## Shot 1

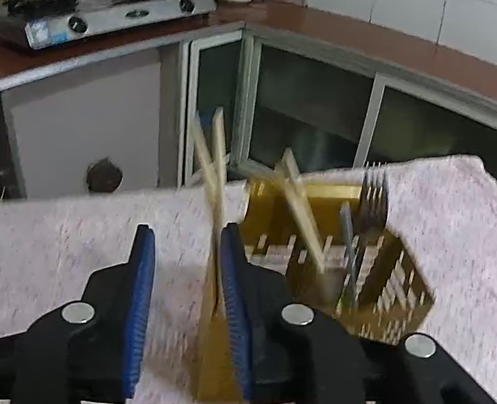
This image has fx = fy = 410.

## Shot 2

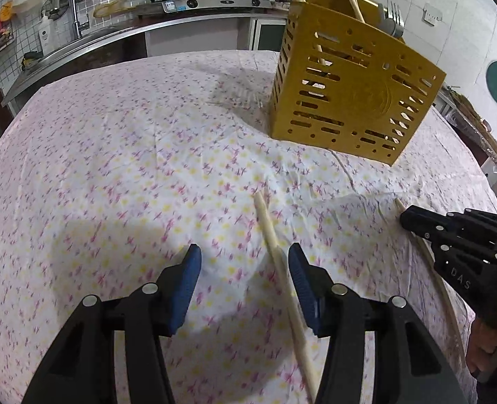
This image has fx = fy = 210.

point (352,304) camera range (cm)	6.7
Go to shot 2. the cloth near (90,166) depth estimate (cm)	14.7
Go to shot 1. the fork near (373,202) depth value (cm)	29.0
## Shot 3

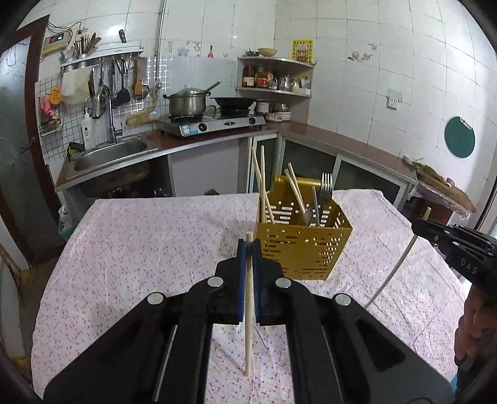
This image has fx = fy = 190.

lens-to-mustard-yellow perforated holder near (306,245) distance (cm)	28.5
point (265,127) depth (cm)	142.2
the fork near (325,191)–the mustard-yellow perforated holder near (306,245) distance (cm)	10.1
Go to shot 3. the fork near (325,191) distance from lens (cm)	31.6
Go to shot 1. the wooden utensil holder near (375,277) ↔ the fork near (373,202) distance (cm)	7.7
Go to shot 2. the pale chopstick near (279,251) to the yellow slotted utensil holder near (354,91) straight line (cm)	14.2
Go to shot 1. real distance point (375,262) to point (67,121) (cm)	94.8
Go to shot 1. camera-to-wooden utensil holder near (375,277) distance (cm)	33.0
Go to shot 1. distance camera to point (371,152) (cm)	133.6
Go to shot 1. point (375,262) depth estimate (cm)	32.4
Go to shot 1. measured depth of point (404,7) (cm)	151.8
